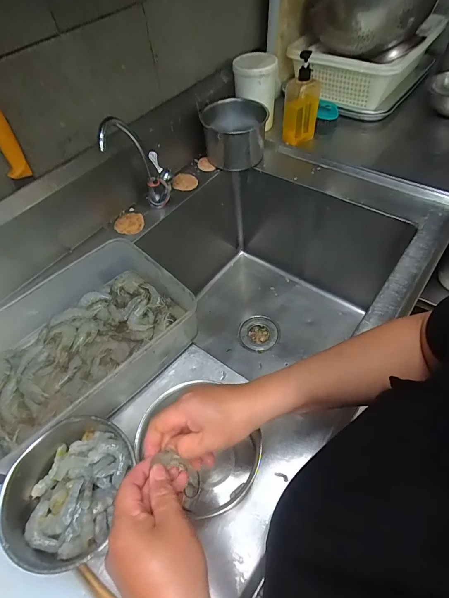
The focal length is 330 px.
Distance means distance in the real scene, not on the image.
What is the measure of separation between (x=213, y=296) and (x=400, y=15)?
2.785ft

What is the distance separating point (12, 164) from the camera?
0.604 meters

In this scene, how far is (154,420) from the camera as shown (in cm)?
33.3

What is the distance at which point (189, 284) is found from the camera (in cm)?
130.3

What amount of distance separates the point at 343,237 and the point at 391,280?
0.295 meters

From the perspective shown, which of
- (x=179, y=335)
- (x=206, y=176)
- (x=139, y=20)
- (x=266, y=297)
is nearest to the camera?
(x=179, y=335)

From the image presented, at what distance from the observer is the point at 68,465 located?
435 millimetres

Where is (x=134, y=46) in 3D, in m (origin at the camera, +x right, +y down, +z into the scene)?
(-0.198, -0.555, 0.721)

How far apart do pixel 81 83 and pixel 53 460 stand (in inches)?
27.38

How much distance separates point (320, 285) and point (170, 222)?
54.5 cm

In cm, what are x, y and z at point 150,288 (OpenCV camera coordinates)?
(-14.4, -2.0, 63.7)

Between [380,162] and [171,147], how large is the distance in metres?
0.617

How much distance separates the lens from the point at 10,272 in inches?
27.07

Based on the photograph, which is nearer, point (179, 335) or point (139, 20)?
point (179, 335)

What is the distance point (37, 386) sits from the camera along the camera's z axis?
55.2cm

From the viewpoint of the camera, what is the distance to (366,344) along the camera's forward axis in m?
0.387

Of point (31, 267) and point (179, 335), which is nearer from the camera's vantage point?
point (179, 335)

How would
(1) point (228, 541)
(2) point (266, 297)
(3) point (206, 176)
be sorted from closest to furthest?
(1) point (228, 541), (3) point (206, 176), (2) point (266, 297)

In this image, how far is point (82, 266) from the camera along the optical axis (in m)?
0.675

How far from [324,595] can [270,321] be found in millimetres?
797

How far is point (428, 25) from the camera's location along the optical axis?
92.7 cm

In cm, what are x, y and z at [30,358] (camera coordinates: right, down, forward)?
(-34.3, 10.6, 58.2)

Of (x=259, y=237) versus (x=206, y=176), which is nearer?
(x=206, y=176)
